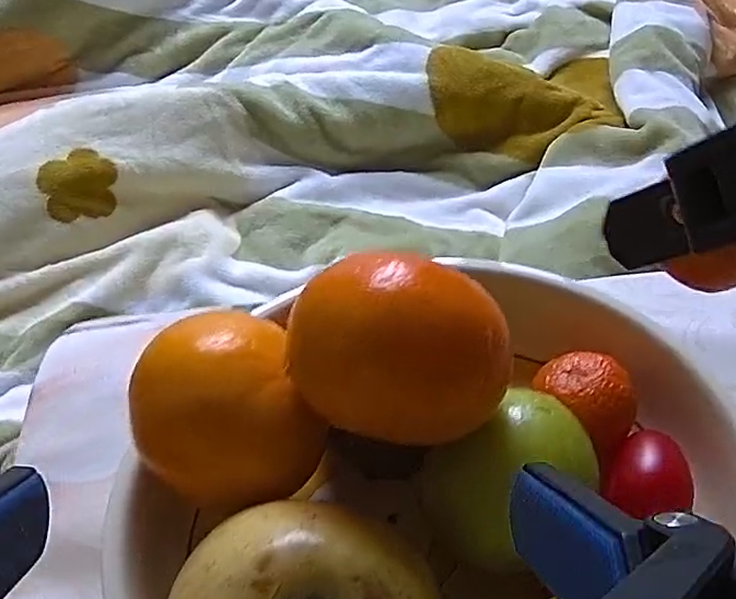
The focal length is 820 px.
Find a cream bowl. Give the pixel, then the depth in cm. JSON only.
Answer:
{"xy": [690, 395], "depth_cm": 24.9}

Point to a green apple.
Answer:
(506,468)

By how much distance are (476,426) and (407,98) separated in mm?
489

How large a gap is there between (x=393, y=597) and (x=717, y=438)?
124 mm

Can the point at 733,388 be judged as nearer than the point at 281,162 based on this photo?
Yes

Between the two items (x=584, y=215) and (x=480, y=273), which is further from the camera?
(x=584, y=215)

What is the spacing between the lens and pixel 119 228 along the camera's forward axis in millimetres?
606

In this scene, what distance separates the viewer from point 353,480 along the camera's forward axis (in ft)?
0.70

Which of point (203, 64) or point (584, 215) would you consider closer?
point (584, 215)

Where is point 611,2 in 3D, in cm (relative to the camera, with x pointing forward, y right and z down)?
(79.6, 26.3, -30.9)

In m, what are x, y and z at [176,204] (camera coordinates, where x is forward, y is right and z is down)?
(0.620, -0.148, -0.074)

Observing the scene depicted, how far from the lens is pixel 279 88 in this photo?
0.67m

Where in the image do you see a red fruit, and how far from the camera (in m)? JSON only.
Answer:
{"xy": [646, 471], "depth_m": 0.231}

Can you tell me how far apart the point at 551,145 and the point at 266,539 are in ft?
1.64

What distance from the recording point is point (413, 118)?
65.3 cm

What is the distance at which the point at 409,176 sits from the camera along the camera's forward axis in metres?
0.65

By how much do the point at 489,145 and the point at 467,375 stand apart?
0.49 m

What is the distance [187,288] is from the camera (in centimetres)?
57.1

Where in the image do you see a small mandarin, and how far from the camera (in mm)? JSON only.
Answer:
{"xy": [585, 387], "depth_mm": 246}

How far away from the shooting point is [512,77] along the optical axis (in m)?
0.66

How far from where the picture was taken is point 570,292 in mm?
272
